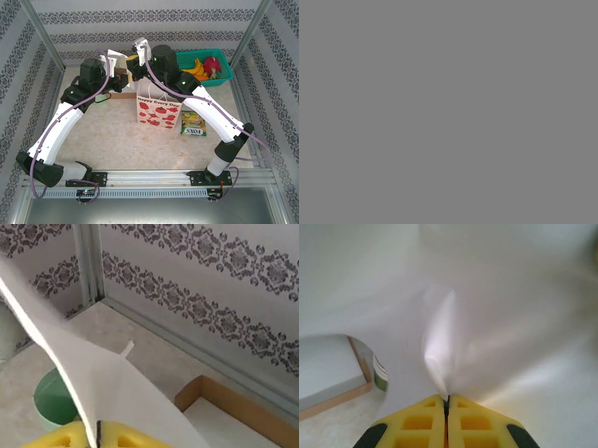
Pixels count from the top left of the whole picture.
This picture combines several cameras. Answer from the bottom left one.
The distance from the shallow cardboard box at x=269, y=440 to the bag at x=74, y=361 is 21.9 inches.
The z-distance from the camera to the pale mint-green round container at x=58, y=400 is 19.5 inches.
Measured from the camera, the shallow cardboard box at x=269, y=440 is 23.5 inches away.
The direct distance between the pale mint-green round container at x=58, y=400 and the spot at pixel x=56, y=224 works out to 15.4 inches.
